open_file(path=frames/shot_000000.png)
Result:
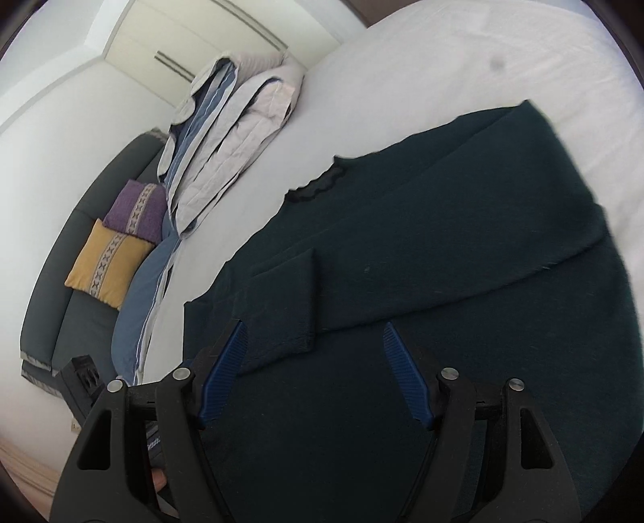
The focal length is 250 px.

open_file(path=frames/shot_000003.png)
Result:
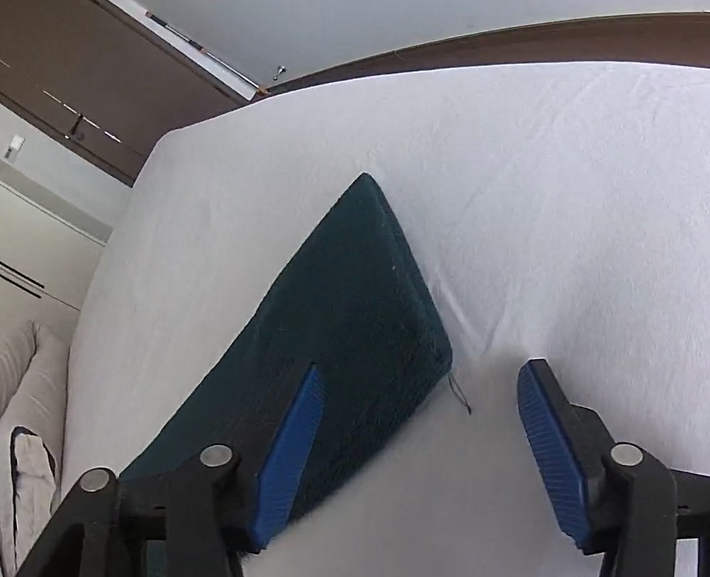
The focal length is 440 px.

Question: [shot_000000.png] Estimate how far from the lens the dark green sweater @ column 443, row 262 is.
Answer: 0.151 m

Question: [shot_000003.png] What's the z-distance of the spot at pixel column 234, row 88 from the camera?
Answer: 2.447 m

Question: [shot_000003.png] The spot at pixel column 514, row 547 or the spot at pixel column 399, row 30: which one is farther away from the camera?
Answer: the spot at pixel column 399, row 30

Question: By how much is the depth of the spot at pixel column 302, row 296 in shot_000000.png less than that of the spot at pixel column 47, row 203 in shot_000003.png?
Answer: 1.531 m

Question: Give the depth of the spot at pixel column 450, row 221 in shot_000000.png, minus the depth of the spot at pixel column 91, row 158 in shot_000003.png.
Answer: -1.967 m

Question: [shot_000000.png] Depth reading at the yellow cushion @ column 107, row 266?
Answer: 0.849 m

